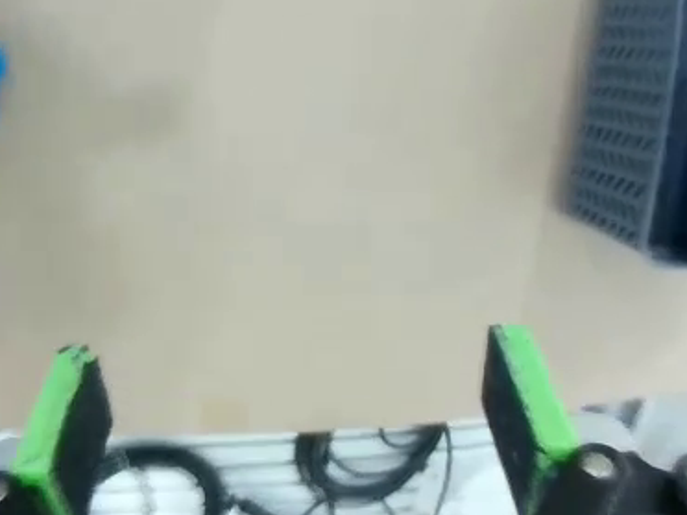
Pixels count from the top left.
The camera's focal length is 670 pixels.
In terms of distance to the camera, which is greater: the point at column 416, row 312 or the point at column 120, row 100? Answer in a sentence.
Answer:
The point at column 416, row 312 is deeper.
From the camera, how far is the point at column 91, row 266? Roughly is fine. Answer in a sentence.
Answer:
I'd say 455 millimetres.
Quick one: depth of the point at column 233, row 325? Roughly is fine. Answer in a sentence.
Answer:
Its depth is about 501 millimetres.
How far does the point at column 586, row 353 sit from the point at column 385, row 425? Roughly is fine. Tell me briefly.
Answer:
212 millimetres or so.
I'd like the distance from the camera to the point at column 586, row 353. Roughly is fine. Answer in a sentence.
Answer:
It's about 621 millimetres away.
